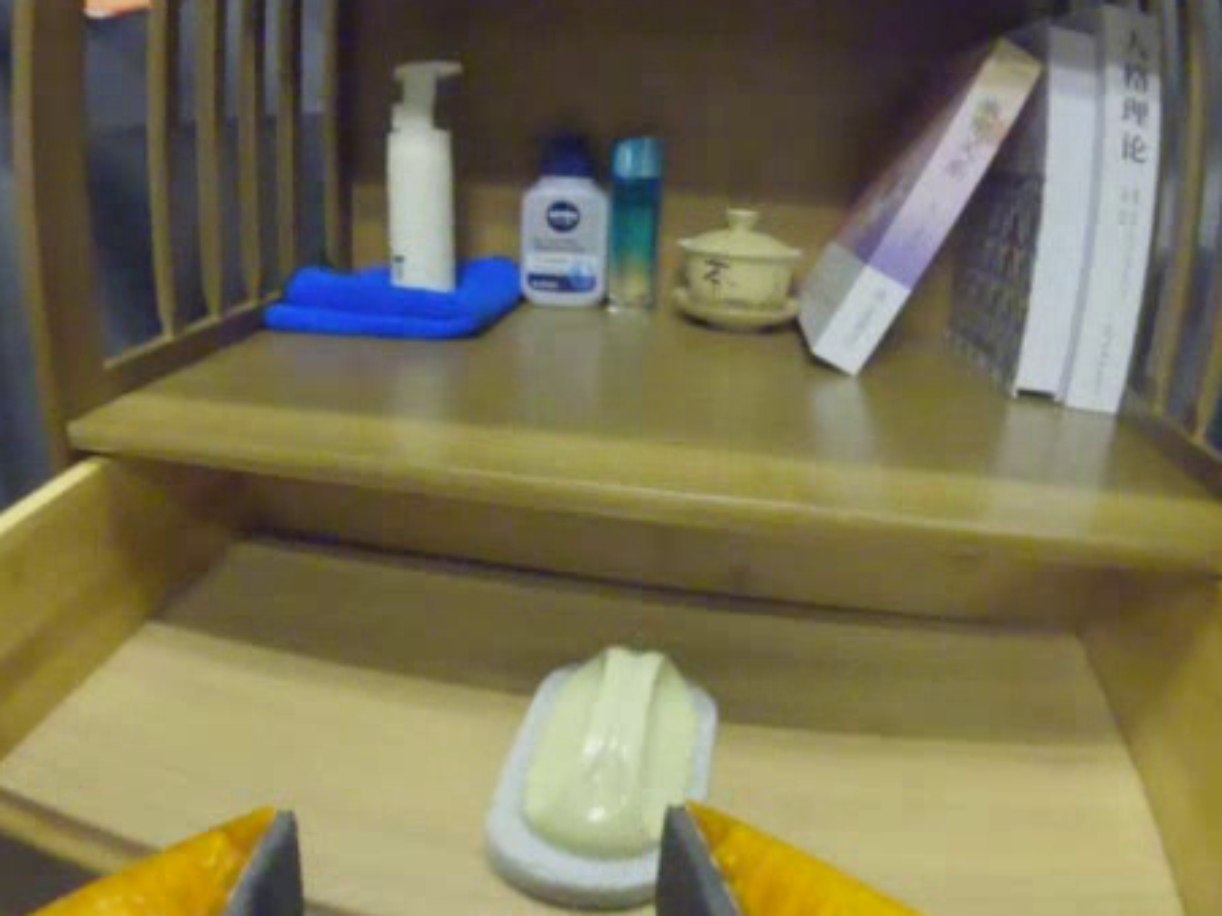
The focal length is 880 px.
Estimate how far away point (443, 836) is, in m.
0.293
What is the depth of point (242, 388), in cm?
42.3
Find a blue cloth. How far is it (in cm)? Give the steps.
Location: (342, 304)
Edge pixels: (268, 308), (517, 295)
Span in pixels = sqrt((517 - 268)**2 + (308 - 295)**2) = 249 px
Physical span ~ 16.2 cm
Distance = focal length * physical span / span in pixels = 880 * 16.2 / 249 = 57.3 cm
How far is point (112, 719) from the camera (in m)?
0.344
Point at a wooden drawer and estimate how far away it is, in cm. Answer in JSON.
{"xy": [136, 670], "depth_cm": 37.8}
